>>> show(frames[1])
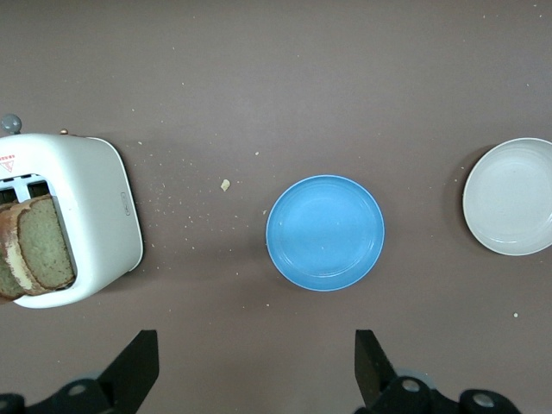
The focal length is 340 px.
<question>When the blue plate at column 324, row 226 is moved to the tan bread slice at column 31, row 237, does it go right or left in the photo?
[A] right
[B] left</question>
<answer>[B]</answer>
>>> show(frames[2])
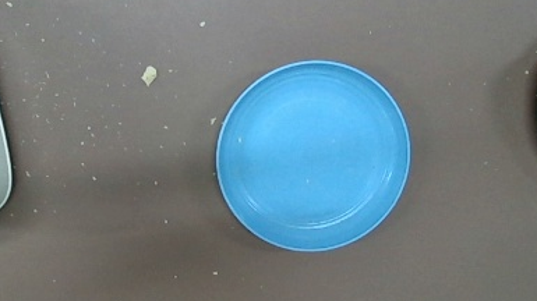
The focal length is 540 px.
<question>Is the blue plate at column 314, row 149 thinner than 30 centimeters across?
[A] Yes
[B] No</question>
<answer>[A]</answer>
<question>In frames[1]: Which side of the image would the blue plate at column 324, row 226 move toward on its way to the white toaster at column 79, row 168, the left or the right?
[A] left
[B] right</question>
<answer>[A]</answer>
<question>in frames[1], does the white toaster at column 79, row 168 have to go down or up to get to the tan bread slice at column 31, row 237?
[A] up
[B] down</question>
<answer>[B]</answer>
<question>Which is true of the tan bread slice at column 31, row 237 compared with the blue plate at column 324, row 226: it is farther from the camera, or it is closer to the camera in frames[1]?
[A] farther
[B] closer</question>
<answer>[B]</answer>
